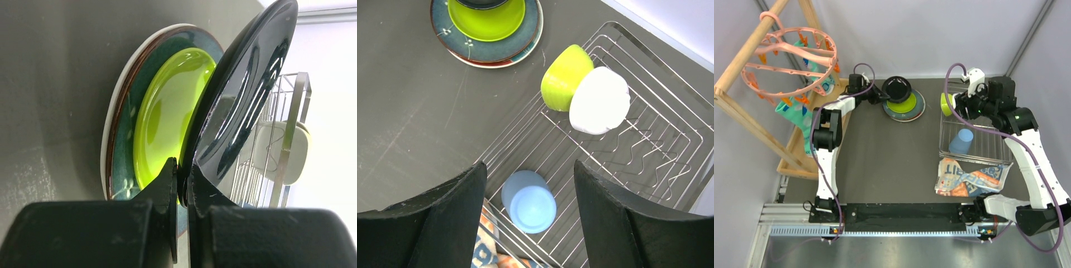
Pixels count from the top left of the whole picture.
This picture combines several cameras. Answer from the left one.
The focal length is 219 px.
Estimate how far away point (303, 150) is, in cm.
33.1
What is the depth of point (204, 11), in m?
0.262
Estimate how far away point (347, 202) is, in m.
0.704
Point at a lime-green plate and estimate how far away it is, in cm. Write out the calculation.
Position in the image: (167, 112)
Opposite edges: (139, 183), (193, 48)
Size in pixels = sqrt((193 - 139)^2 + (183 - 48)^2) = 145 px
True size ≈ 12.1 cm
Distance from the camera = focal length * true size / size in pixels = 219 * 12.1 / 145 = 18.3 cm
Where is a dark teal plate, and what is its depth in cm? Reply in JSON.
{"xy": [126, 129], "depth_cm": 14.9}
